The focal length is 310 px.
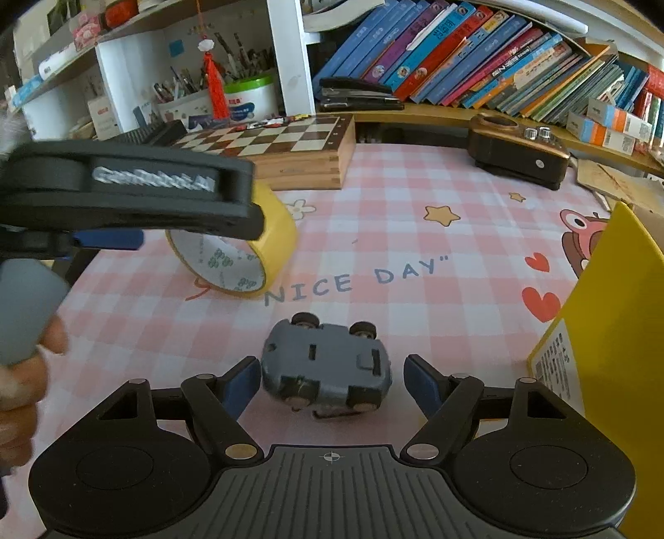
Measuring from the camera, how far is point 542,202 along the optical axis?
286 millimetres

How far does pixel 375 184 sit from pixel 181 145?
0.290 metres

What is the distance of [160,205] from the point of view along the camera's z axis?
2.84 inches

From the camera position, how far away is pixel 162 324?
0.214 m

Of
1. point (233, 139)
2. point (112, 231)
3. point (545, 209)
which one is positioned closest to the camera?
point (112, 231)

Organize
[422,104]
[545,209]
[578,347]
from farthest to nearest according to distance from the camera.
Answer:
[422,104]
[545,209]
[578,347]

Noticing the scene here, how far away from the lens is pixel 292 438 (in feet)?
0.497

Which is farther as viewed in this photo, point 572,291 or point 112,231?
point 112,231

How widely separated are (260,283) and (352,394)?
119mm

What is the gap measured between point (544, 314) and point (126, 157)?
0.249 metres

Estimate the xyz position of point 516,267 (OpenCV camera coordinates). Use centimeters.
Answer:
(14.9, -1.6, 22.3)

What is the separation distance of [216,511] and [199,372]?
0.526 feet

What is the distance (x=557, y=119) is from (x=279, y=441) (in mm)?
612

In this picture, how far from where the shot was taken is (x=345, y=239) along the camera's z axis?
0.860 feet

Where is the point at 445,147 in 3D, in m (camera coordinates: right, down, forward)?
(0.159, -0.199, 0.391)

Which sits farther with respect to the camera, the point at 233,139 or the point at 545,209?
the point at 233,139

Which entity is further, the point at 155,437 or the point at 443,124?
the point at 443,124

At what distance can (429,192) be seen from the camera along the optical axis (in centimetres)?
30.6

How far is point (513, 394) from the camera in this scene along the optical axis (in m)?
0.077

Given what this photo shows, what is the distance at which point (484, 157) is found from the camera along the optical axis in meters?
0.323

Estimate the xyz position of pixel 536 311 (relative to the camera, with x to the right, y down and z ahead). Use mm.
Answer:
(148, 18, 191)

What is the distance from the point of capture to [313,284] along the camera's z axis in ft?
0.749

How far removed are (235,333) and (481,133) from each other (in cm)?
34.0
